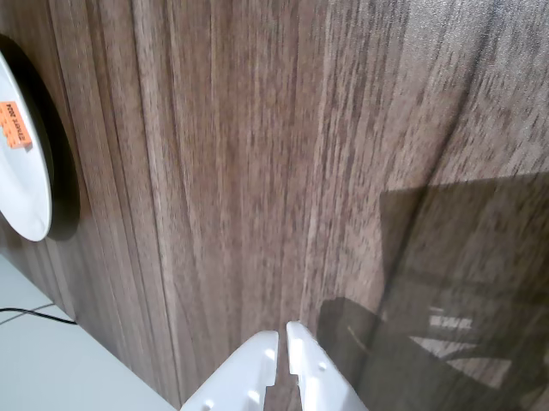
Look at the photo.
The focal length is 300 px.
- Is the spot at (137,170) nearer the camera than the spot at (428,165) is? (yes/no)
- no
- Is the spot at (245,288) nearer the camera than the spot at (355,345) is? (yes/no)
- no
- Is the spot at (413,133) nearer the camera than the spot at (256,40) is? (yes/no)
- yes
